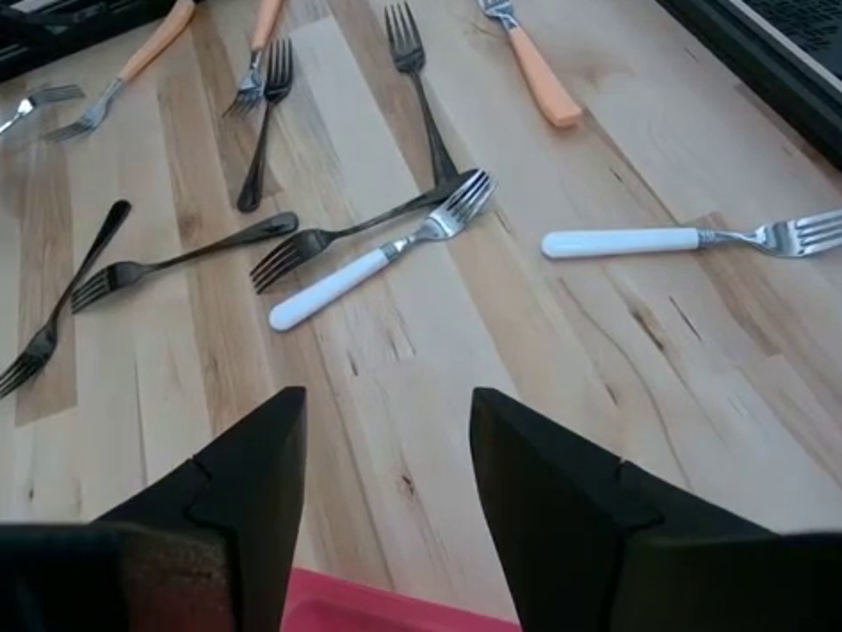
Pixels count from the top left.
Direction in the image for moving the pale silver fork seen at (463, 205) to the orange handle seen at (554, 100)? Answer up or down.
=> up
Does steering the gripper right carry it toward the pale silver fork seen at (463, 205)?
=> yep
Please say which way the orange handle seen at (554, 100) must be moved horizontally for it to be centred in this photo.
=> left
